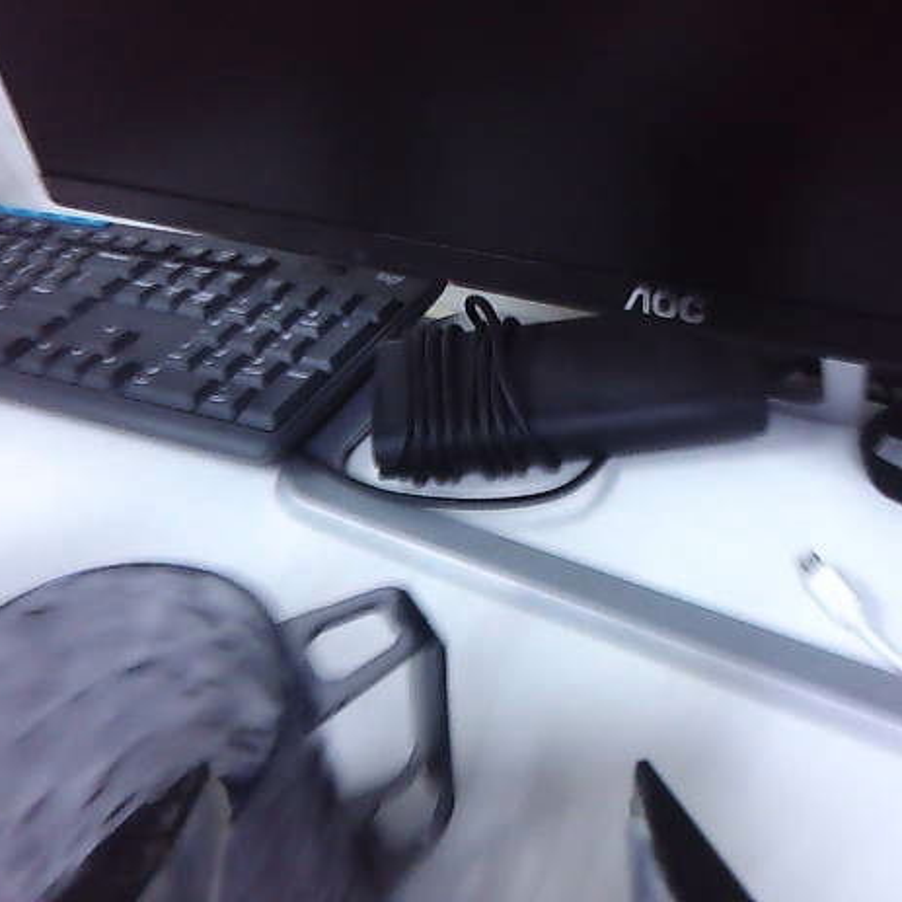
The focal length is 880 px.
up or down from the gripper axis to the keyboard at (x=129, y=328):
down
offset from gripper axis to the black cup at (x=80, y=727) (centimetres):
6.6 to the left; 4.2 down
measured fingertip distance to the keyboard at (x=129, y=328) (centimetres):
35.8
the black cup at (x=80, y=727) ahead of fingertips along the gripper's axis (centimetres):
4.0
